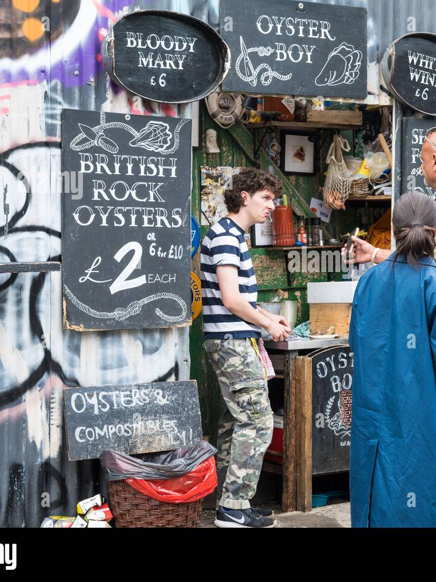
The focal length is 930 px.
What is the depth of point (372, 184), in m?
6.973
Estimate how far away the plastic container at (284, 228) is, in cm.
705.1
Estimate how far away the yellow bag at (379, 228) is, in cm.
730.5
